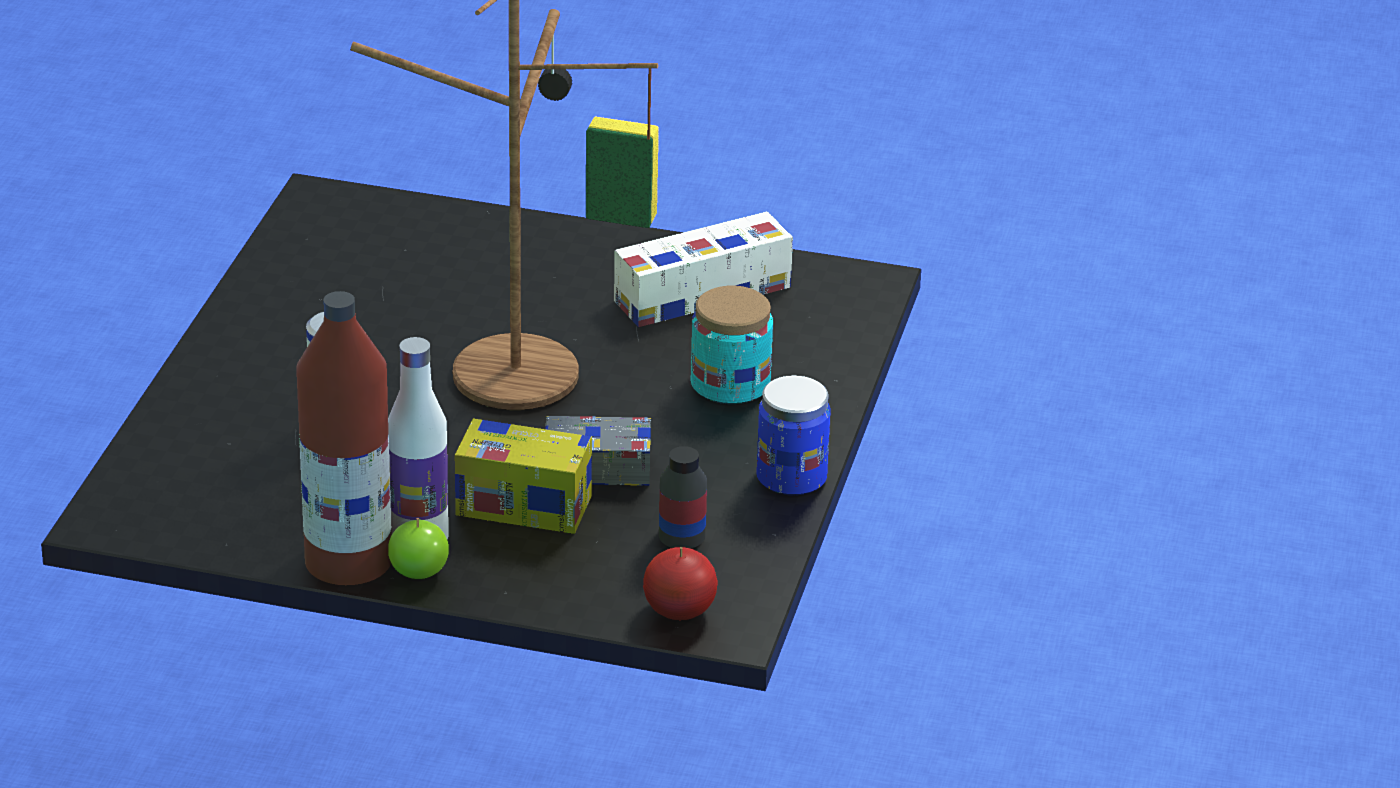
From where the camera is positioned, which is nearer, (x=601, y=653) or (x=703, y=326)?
(x=601, y=653)

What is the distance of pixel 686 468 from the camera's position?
3.774 metres

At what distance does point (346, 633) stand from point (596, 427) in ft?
3.890

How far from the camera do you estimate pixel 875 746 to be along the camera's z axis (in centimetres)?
483.8

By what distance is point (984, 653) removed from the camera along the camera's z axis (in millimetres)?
5006

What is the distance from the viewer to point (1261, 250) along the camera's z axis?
5.875 m

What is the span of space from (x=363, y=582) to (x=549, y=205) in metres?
2.236

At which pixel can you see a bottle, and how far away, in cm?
(344, 449), 366.3 cm

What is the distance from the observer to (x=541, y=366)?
4.066m

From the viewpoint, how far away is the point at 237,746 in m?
4.808

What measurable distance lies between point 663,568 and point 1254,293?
7.508 ft

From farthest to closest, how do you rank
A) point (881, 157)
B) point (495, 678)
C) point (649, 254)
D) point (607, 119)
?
point (881, 157) → point (495, 678) → point (649, 254) → point (607, 119)

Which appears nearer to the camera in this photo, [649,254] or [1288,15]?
[649,254]

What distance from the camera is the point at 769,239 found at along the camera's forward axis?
419.2 cm

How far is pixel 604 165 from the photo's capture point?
12.797 feet

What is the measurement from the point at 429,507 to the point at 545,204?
2.203 meters

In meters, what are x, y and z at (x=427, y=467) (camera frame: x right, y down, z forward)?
(-0.272, 0.073, 3.748)

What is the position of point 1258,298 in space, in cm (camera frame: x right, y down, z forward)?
(85.7, -14.7, 575.8)
